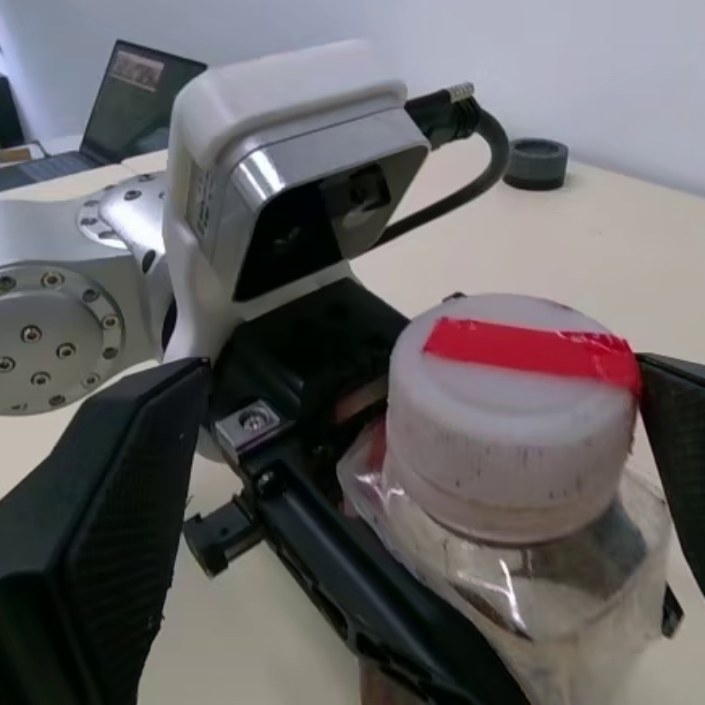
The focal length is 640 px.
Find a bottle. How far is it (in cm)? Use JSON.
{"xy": [490, 479], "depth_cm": 9.3}
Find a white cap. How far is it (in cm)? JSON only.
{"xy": [510, 455], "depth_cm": 9.0}
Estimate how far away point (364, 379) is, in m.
0.152
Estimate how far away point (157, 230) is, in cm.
19.4
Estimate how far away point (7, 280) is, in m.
0.181
